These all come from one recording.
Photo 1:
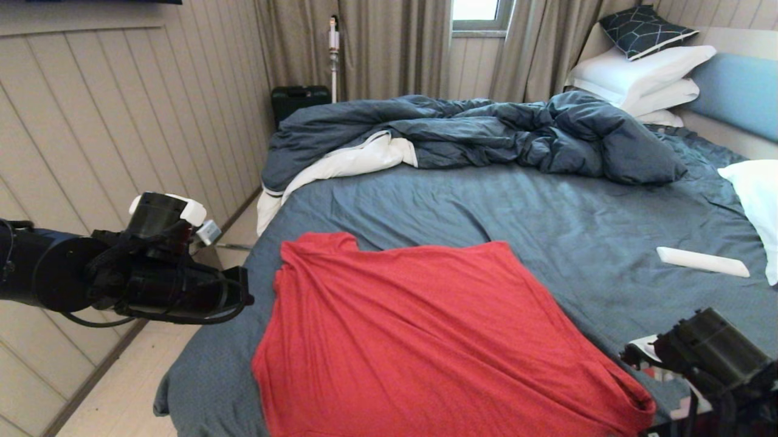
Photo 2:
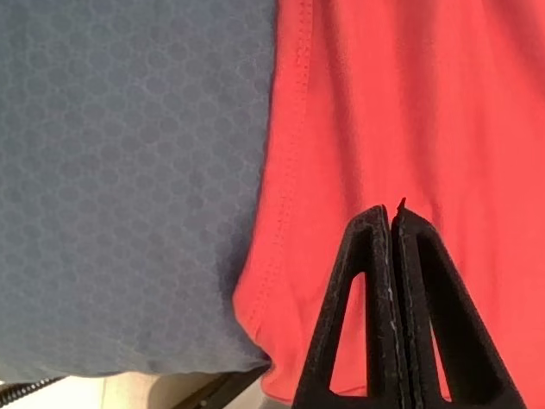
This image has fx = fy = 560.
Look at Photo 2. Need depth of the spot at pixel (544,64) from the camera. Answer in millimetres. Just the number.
237

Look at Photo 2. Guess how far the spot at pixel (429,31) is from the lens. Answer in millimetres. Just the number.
216

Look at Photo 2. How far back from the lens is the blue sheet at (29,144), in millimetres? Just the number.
196

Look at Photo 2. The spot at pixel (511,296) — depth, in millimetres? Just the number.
247

